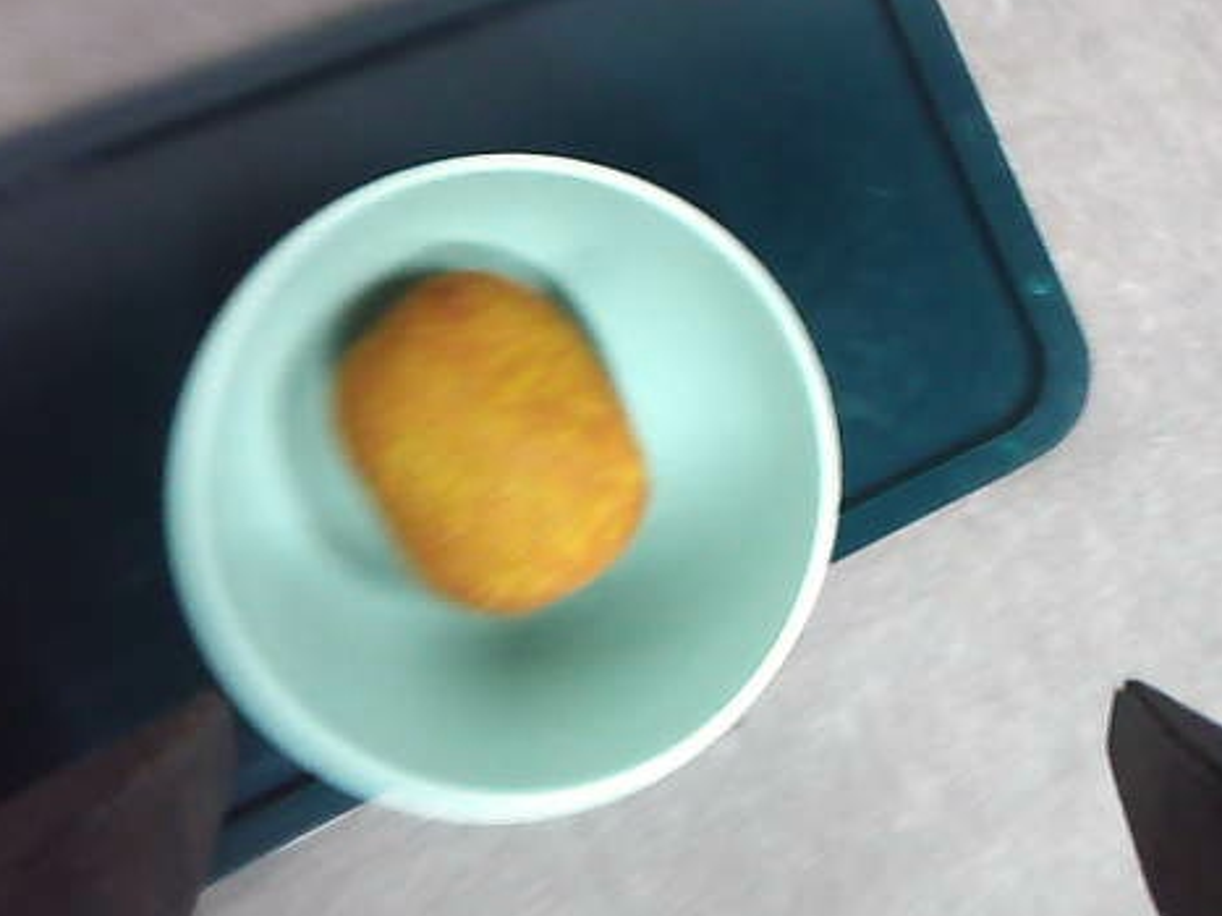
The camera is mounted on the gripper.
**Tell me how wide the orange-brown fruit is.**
2.1 in.

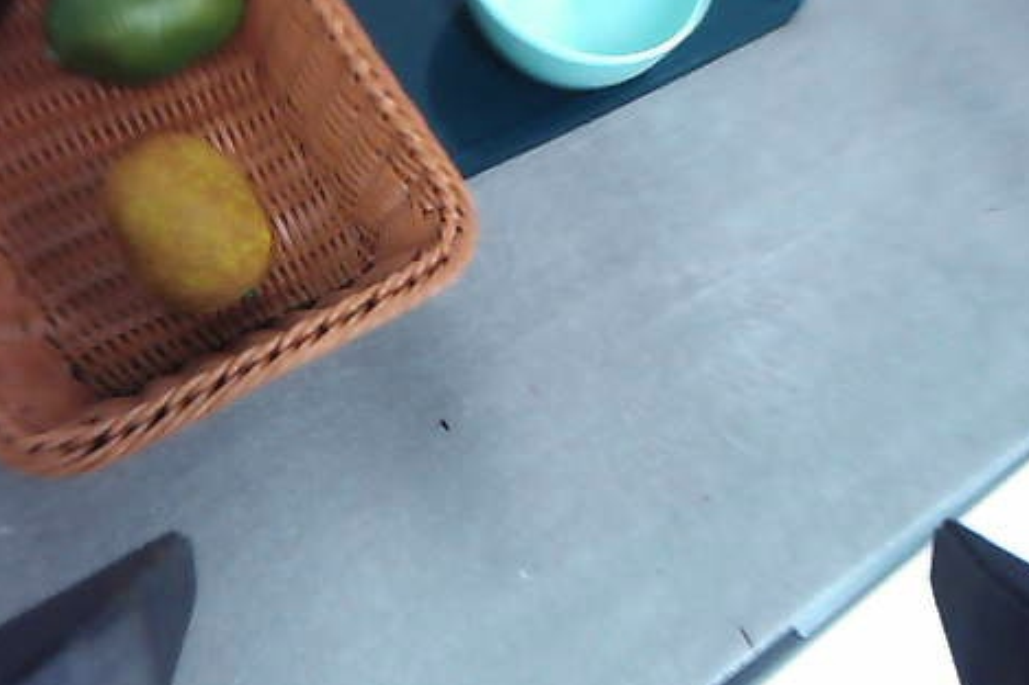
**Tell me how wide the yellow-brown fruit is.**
2.0 in.

